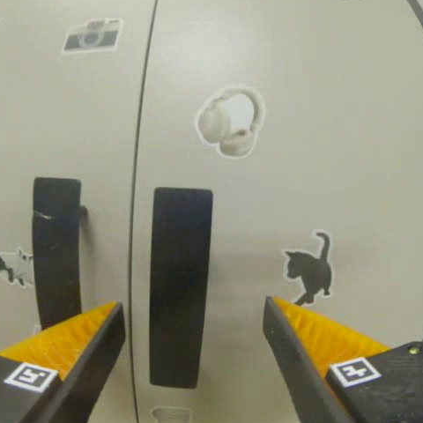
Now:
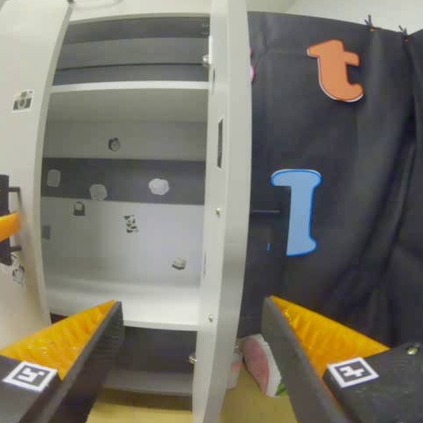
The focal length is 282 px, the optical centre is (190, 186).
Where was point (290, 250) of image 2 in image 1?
hidden
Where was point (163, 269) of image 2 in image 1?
hidden
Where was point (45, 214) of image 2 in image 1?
hidden
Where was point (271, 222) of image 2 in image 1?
hidden
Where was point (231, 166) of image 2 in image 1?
moved
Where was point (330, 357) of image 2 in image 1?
on the gripper
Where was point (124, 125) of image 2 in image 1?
hidden
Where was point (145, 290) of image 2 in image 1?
hidden
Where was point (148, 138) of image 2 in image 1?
hidden
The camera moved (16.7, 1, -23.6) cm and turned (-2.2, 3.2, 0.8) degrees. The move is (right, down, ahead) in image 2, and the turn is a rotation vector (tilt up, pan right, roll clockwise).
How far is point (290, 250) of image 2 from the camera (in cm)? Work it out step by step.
Same point in image 1: hidden, so can't triangulate
Depth ≈ 80.6 cm
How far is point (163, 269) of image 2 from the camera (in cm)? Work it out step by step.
Same point in image 1: hidden, so can't triangulate
Depth ≈ 72.4 cm
